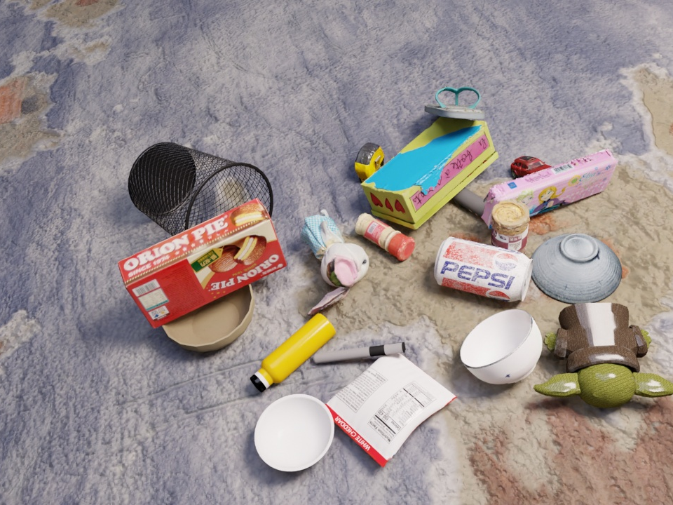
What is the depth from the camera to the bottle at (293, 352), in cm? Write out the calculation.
Edges: (254, 386), (329, 321)
Real span parallel to the image plane: about 14.9 cm
Apparent span = sqrt((329 - 254)^2 + (386 - 321)^2) = 99 px
Focal length: about 640 px
Distance = focal length * real span / apparent span = 640 * 14.9 / 99 = 96.3 cm
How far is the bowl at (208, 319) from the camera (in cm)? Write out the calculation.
Edges: (168, 337), (253, 296)
Real span parallel to the image plane: about 15.3 cm
Apparent span = sqrt((253 - 168)^2 + (337 - 296)^2) = 94 px
Distance = focal length * real span / apparent span = 640 * 15.3 / 94 = 104.2 cm
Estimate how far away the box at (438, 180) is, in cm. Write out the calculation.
Edges: (374, 216), (486, 124)
Real span parallel to the image plane: about 25.4 cm
Apparent span = sqrt((486 - 374)^2 + (216 - 124)^2) = 145 px
Distance = focal length * real span / apparent span = 640 * 25.4 / 145 = 112.1 cm
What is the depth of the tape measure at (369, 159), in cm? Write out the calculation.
Edges: (355, 172), (382, 149)
Real span parallel to the image plane: about 6.6 cm
Apparent span = sqrt((382 - 355)^2 + (172 - 149)^2) = 35 px
Distance = focal length * real span / apparent span = 640 * 6.6 / 35 = 120.7 cm
